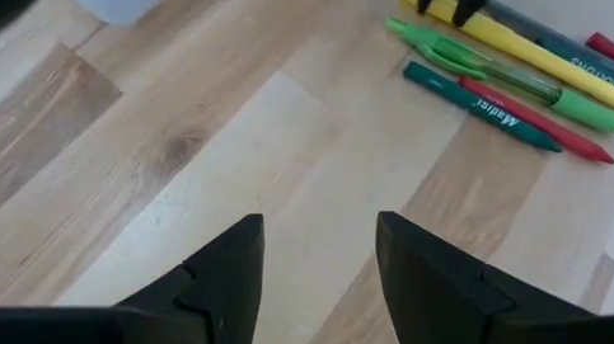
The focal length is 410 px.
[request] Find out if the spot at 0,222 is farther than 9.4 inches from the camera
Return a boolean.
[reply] False
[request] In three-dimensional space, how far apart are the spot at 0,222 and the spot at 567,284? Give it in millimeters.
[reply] Roughly 248 millimeters.
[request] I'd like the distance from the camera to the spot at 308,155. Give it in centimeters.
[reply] Roughly 19.0 centimeters.
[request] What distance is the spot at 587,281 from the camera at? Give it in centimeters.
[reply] Roughly 20.1 centimeters.
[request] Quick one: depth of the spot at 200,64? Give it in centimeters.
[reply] Roughly 19.2 centimeters.
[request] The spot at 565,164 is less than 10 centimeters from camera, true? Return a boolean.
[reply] False
